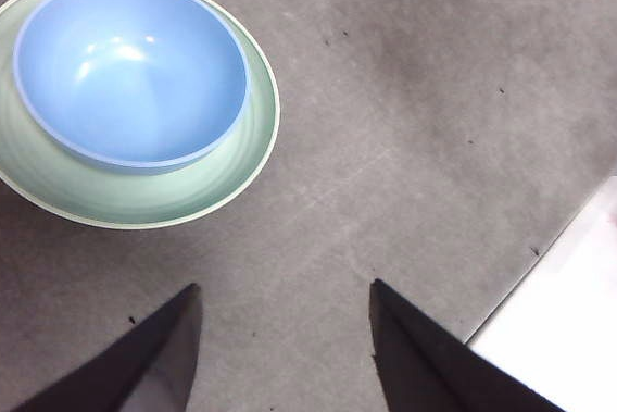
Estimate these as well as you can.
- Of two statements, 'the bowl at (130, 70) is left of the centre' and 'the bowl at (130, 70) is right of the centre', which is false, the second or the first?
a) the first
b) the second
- b) the second
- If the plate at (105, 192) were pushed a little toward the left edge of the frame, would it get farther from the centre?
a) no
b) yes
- b) yes
